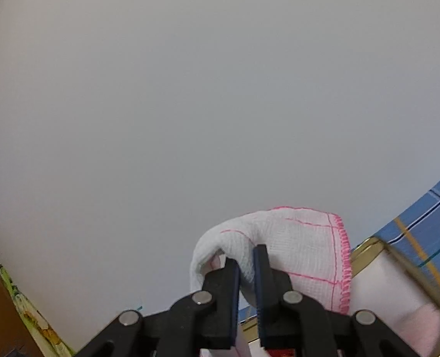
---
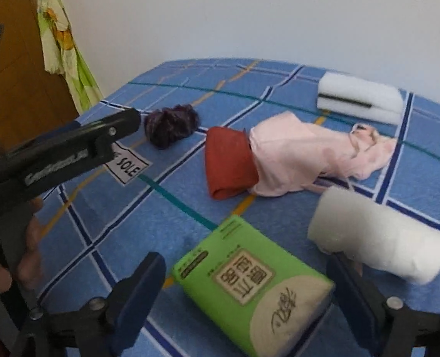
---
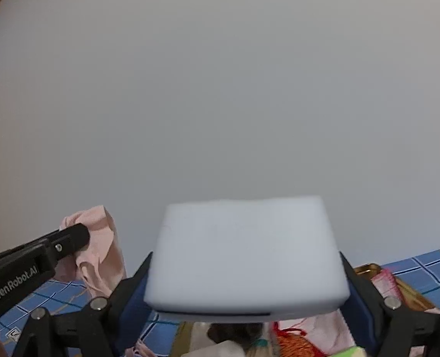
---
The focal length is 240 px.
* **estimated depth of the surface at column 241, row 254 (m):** 0.096
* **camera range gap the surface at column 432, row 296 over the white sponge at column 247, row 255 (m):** 0.098
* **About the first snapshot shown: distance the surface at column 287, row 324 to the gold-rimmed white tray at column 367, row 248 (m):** 0.248
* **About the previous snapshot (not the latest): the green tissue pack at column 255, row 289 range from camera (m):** 0.087
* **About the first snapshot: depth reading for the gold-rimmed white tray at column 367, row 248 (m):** 0.246
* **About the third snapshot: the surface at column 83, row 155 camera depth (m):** 0.469
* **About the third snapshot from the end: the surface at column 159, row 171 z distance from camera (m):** 0.384
